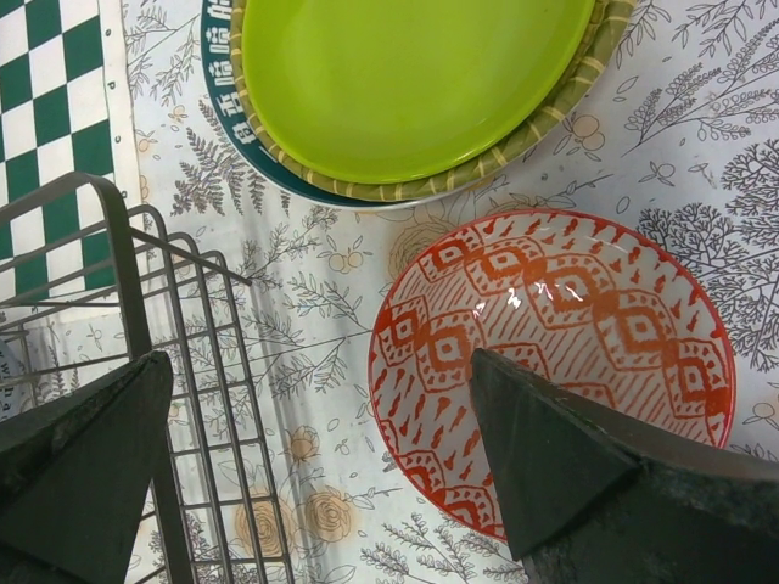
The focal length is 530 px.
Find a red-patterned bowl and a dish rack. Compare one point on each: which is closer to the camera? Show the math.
Red-patterned bowl: pixel (544, 286), depth ≈ 21.8 cm
Dish rack: pixel (205, 560), depth ≈ 31.1 cm
Comparison: 21.8 < 31.1
Closer to the camera: red-patterned bowl
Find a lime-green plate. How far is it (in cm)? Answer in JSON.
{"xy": [394, 84], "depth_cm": 22.1}
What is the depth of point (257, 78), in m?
0.24
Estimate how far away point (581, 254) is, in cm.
19.5
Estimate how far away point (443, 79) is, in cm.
21.2
